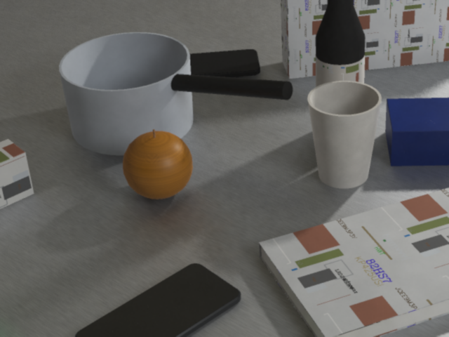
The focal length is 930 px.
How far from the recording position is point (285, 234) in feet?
3.376

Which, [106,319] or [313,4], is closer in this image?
[106,319]

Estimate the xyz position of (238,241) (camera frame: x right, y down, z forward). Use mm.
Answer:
(15, 81, 1022)

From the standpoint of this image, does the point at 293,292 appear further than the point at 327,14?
No

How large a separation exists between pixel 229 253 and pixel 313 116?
187mm

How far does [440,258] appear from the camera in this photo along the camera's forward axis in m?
0.946

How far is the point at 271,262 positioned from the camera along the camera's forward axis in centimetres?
96.7

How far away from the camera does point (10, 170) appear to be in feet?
3.576

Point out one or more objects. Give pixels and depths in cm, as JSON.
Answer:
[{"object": "pot", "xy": [145, 105], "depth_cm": 115.3}]

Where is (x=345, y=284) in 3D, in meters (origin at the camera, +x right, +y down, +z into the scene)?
(0.120, 0.115, 0.921)

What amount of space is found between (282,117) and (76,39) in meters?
0.426

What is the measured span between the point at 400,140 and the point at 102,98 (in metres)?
0.367

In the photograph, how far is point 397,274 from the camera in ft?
3.052

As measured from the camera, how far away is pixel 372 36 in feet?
4.316

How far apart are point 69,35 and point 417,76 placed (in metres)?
0.566

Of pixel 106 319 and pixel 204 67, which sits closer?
pixel 106 319

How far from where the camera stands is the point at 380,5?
4.239 ft

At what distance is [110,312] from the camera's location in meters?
0.925
